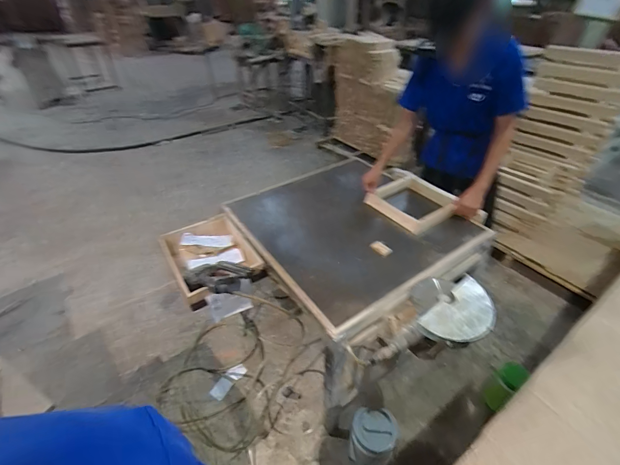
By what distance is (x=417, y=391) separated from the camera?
4.618 ft

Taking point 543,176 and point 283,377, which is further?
point 543,176

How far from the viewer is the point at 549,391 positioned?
50.0cm

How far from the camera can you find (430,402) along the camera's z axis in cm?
138.8

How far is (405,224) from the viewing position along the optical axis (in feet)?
4.212

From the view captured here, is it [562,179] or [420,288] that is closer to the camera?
[420,288]

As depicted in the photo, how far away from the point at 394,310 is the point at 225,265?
637 millimetres

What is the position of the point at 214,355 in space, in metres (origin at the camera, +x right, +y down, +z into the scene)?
(-0.496, 0.638, 1.644)

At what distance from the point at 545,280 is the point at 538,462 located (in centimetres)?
172.5

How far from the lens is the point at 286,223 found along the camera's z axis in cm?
136.5

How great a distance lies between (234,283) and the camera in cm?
106.2

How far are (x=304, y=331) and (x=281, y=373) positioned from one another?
23.5 cm

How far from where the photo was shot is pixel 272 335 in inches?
67.06

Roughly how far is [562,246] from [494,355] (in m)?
1.002

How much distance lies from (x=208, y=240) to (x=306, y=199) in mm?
496

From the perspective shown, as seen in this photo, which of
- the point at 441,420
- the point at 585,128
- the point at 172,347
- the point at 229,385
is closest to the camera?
the point at 441,420

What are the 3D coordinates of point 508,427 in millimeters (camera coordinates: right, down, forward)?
(291, 286, 465)

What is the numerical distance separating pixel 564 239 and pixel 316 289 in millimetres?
1956

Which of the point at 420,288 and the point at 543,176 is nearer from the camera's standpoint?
the point at 420,288

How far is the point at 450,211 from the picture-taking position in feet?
4.227

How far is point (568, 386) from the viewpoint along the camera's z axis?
0.506 meters

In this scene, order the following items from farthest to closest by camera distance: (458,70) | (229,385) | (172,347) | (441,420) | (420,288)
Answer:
(172,347)
(229,385)
(441,420)
(458,70)
(420,288)

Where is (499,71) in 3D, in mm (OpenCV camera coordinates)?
(687, -583, 1149)
